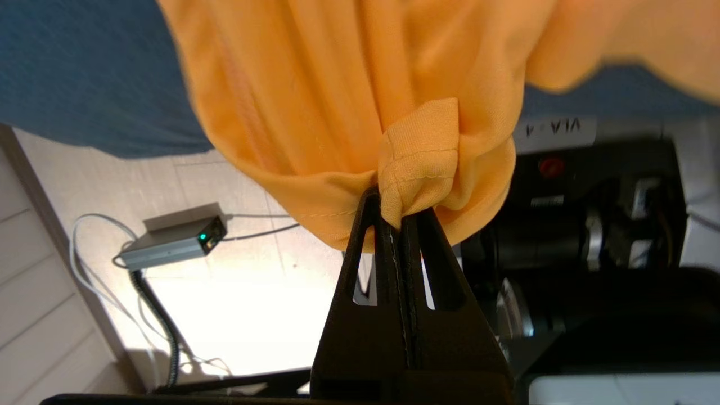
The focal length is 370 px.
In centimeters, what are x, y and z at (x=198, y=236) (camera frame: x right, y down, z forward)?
(-34.2, 6.3, 77.1)

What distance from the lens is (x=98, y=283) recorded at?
98.4cm

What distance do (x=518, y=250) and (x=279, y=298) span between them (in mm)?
604

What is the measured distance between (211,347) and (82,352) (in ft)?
1.054

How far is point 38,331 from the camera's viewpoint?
2.822 feet

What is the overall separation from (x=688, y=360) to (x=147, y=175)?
910 mm

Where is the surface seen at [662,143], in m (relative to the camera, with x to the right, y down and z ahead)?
(0.345, -0.072, 0.415)

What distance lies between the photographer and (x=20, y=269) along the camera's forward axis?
832mm

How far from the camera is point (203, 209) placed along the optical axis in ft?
2.745

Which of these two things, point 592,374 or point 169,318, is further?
point 169,318

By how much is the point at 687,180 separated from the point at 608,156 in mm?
88

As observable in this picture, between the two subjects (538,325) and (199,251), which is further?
(199,251)

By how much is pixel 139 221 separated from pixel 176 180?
0.558 feet

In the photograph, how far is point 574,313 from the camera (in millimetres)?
275

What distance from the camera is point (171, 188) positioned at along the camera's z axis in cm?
82.3

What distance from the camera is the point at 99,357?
1003mm

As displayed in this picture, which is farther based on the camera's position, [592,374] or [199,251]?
[199,251]

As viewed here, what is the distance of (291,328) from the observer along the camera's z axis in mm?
954

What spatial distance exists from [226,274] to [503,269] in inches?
25.70

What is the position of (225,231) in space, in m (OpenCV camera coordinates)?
(-0.312, 0.057, 0.849)

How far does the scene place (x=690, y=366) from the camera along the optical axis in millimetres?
211
